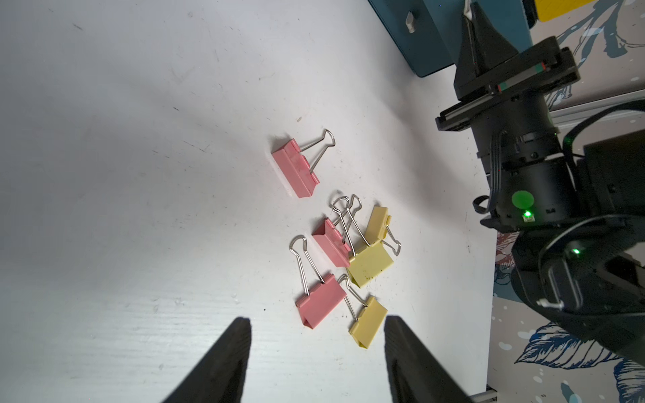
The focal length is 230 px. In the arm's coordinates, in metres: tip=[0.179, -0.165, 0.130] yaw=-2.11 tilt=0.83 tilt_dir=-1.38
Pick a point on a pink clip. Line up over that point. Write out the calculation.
Pink clip: at (328, 237)
Going straight down, the gripper lands at: (226, 267)
Offset right in the image ≈ 0.096 m
Offset up in the image ≈ 0.018 m
Image right, in the arm's axes = (cos(yaw), sin(yaw)) = (cos(-2.11), sin(-2.11)) = (-0.513, -0.858)
Image up, in the arm's axes = (-sin(yaw), cos(yaw)) = (0.858, -0.513)
Move = offset right × image right + offset up × image up = 0.096 × (-0.513, -0.858) + 0.018 × (0.858, -0.513) = (-0.034, -0.092) m
Goal = tip + move = (0.179, -0.165) + (-0.034, -0.092) = (0.145, -0.257) m
Length of the move = √((-0.034)² + (-0.092)²) = 0.098 m
Lined up already (within 0.02 m)? 0.098 ≥ 0.02, so no
